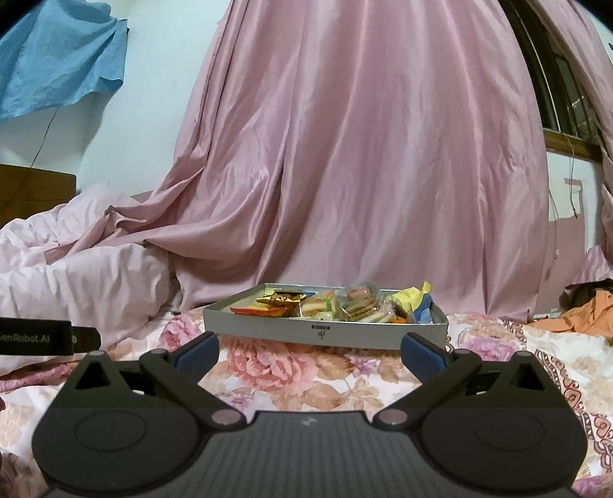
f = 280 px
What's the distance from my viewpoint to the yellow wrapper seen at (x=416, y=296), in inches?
Its depth is about 21.3 in.
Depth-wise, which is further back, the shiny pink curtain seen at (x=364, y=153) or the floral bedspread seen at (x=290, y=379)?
The shiny pink curtain.
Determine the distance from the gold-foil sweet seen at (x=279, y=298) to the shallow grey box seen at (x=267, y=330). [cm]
My estimate is 5.2 cm.
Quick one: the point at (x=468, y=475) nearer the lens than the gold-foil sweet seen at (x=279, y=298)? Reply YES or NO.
YES
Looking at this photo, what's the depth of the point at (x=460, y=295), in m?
It's roughly 0.686 m from the lens.
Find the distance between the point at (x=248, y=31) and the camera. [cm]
Maybe 63.4 cm.
